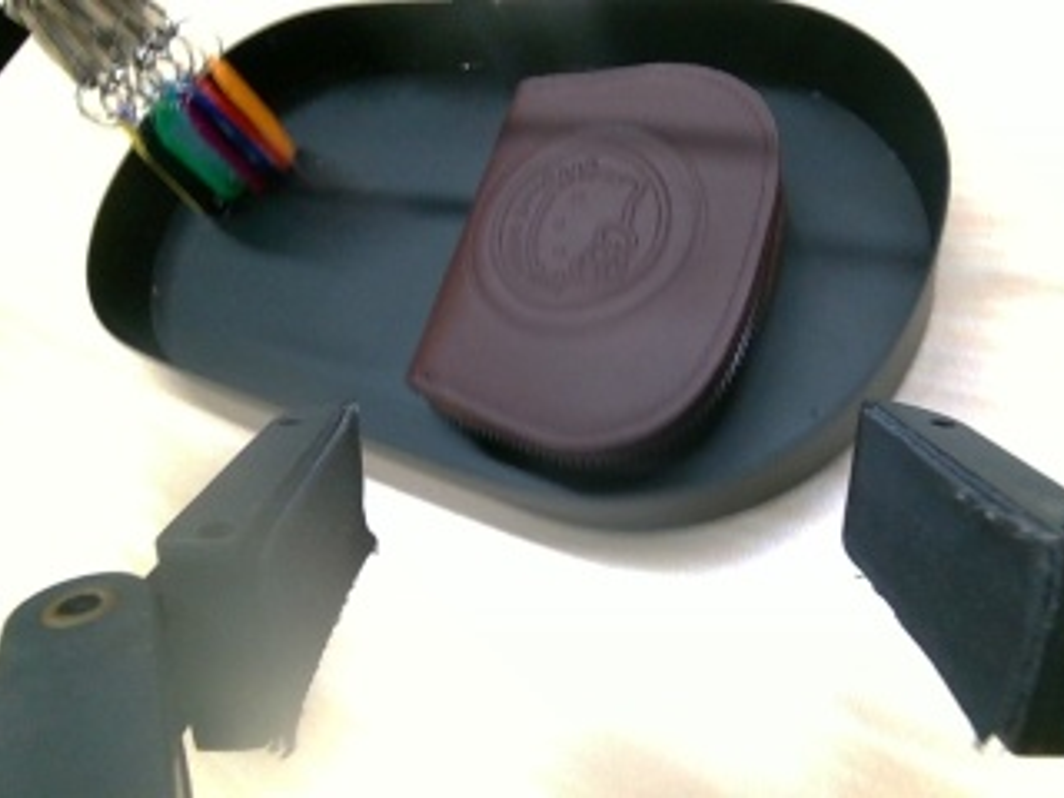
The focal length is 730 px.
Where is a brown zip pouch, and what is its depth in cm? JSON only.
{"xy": [613, 270], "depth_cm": 17.9}
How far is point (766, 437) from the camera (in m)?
0.176
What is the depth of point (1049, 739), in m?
0.071
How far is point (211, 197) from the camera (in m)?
0.283
